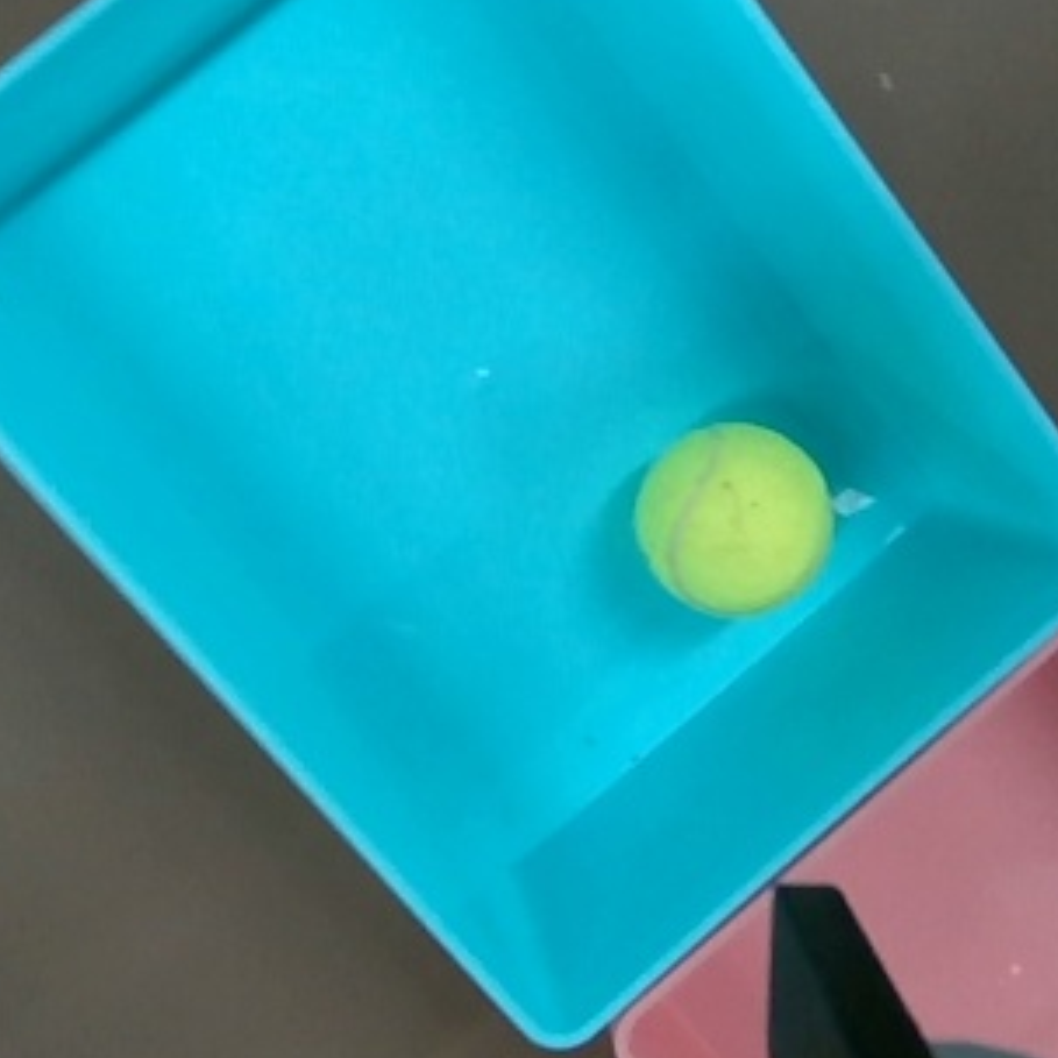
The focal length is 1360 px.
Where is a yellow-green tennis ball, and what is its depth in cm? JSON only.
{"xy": [735, 511], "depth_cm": 44.1}
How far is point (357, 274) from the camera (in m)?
0.470
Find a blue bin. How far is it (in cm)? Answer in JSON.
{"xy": [333, 267], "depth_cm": 46.8}
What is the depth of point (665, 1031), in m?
0.484
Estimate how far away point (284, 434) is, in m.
0.471
